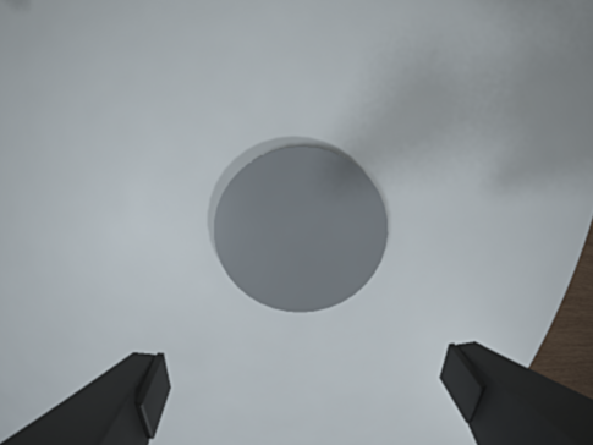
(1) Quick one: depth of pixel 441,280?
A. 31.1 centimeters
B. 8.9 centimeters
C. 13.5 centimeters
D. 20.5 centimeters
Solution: D.
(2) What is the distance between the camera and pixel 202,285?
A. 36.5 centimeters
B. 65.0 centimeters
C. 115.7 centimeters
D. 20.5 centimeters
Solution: D.
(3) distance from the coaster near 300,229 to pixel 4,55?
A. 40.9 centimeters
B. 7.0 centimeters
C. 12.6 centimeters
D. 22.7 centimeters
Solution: D.
